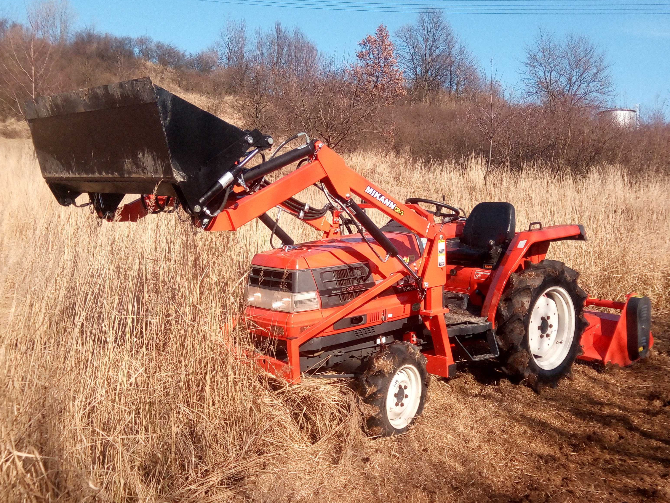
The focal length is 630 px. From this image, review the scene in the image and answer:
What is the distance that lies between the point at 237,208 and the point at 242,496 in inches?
53.9

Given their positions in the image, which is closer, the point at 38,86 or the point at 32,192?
the point at 32,192

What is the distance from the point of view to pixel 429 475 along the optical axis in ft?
10.9

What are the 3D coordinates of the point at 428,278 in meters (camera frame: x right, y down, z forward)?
(0.59, 0.17, 4.00)

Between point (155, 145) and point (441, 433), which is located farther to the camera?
point (441, 433)

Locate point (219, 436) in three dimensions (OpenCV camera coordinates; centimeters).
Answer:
(-59, 96, 327)

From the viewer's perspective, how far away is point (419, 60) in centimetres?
3225

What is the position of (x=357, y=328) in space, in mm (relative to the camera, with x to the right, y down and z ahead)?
(136, 471, 3869)

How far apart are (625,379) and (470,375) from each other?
3.97 ft

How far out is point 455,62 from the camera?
32.1 metres

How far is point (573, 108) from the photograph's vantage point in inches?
632

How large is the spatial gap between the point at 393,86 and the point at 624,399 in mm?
23271

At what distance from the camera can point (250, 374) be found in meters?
3.45

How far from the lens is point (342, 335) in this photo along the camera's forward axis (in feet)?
12.5

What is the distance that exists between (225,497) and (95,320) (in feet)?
3.57

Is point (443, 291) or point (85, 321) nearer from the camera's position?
point (85, 321)

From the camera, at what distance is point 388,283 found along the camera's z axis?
382 centimetres

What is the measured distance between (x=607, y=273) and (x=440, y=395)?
3791mm

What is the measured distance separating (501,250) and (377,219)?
3.46 metres

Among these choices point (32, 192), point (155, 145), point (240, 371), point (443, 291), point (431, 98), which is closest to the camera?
point (155, 145)

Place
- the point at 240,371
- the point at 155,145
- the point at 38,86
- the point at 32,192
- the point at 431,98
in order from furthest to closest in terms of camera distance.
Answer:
the point at 431,98, the point at 38,86, the point at 32,192, the point at 240,371, the point at 155,145

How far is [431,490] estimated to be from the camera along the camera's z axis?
125 inches

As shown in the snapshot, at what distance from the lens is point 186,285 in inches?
144
